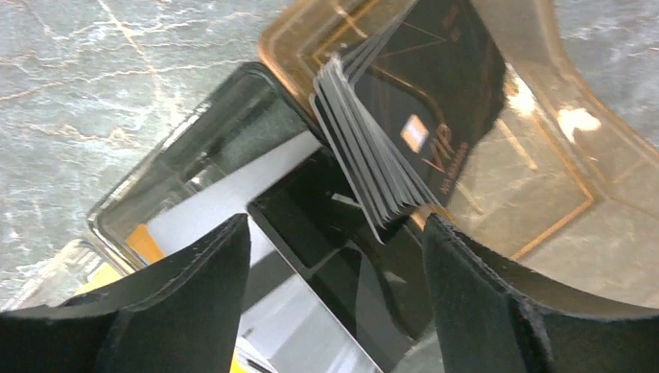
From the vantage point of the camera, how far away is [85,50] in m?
0.186

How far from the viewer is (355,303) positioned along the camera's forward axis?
6.63 inches

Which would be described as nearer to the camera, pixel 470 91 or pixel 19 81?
pixel 470 91

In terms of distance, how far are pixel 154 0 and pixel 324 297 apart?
0.481 ft

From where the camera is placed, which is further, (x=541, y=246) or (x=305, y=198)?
(x=541, y=246)

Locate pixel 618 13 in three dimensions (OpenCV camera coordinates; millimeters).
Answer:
(127, -76, 176)

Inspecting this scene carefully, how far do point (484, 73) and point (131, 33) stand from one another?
6.09 inches

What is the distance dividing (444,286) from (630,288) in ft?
0.513

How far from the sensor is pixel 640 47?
17.9 centimetres

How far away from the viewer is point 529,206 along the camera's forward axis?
7.90 inches

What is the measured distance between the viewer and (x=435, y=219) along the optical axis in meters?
0.136

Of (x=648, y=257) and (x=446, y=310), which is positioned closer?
(x=446, y=310)

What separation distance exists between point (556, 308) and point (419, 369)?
0.180 m

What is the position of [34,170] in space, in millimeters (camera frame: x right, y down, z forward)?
(-142, -8, 202)

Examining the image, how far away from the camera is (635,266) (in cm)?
20.8

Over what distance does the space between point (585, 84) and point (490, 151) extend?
0.170 feet

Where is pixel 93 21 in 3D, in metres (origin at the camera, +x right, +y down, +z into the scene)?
(-0.104, -0.073, 0.183)

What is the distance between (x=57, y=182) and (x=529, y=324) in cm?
21.5

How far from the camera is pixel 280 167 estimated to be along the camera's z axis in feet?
0.567

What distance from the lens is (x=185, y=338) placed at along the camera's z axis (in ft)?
0.294

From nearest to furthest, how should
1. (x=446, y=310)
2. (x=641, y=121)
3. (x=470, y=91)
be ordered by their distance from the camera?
(x=446, y=310), (x=470, y=91), (x=641, y=121)

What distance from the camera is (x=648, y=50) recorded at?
179 millimetres

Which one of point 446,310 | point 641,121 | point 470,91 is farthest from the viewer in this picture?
point 641,121
